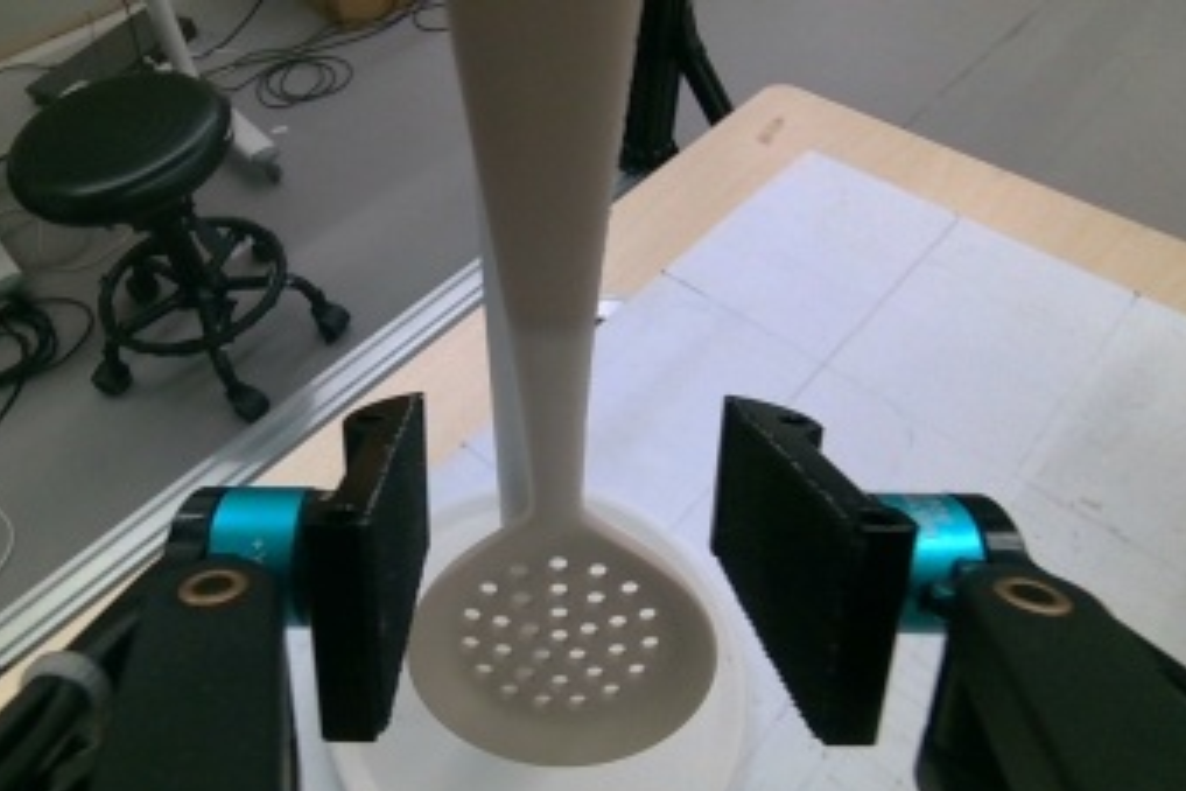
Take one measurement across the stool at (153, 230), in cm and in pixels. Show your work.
True size: about 55.3 cm
Edges: (73, 92), (258, 413)
Size in the image = sqrt((258 - 73)^2 + (413 - 92)^2) = 370 px
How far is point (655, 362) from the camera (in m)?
0.502
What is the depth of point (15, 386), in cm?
139.8
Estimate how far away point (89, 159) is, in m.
1.023
